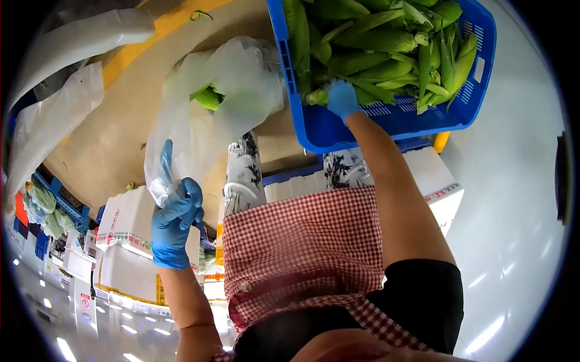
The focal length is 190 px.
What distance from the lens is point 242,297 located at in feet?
1.221

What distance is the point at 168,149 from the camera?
20.7cm

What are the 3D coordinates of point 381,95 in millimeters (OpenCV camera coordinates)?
(293, -258, 475)

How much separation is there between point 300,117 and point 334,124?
17.9 centimetres

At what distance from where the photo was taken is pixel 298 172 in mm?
902

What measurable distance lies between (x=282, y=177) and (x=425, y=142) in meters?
0.824

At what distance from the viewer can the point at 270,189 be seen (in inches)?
34.48

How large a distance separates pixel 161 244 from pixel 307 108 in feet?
1.661

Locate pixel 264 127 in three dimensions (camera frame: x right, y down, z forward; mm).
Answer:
(-103, -245, 848)

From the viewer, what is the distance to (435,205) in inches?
24.28

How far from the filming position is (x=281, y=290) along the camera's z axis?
1.273 ft

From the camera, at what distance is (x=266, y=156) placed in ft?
3.051

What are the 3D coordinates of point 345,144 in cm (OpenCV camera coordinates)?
(15.0, -8.8, 45.4)

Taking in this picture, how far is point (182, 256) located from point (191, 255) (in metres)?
1.030

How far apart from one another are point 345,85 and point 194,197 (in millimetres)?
455

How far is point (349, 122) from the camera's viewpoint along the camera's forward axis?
0.394 meters

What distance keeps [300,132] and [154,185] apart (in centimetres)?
30.8

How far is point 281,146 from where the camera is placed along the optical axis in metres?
0.946
